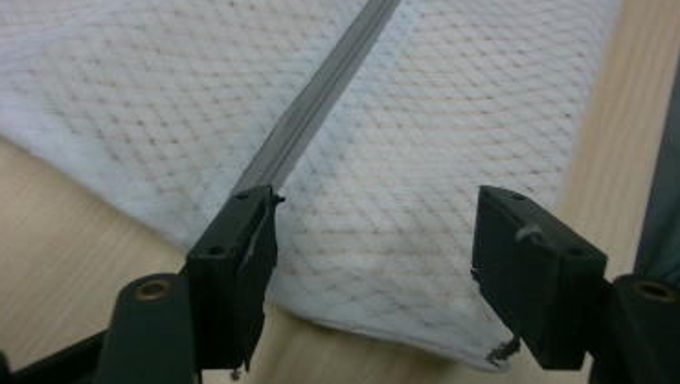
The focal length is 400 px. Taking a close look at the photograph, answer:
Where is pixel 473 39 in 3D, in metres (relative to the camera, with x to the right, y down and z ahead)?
(0.051, -0.059, 0.153)

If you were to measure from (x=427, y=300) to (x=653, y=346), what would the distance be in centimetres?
6.5

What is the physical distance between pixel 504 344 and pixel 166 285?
89mm

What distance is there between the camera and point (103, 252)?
11.9 centimetres

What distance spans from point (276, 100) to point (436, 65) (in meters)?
0.06

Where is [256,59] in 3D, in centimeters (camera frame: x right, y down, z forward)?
(-3.1, -4.9, 14.7)

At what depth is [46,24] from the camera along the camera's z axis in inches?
6.01

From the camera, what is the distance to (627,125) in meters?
0.14

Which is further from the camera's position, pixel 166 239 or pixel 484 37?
pixel 484 37

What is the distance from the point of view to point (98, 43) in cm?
14.8

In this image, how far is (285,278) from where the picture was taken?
0.12 m

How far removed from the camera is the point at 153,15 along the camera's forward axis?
15.2 cm

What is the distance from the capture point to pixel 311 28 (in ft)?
0.50

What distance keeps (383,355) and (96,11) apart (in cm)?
16.3

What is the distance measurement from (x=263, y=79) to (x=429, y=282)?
9.0cm

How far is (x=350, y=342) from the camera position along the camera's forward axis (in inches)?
4.34

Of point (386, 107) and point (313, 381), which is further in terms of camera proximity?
point (386, 107)

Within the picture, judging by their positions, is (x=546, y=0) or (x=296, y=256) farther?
(x=546, y=0)

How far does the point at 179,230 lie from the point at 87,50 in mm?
83

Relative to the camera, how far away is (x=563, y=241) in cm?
7.0

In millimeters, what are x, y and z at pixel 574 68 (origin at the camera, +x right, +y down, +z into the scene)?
(88, -46, 148)
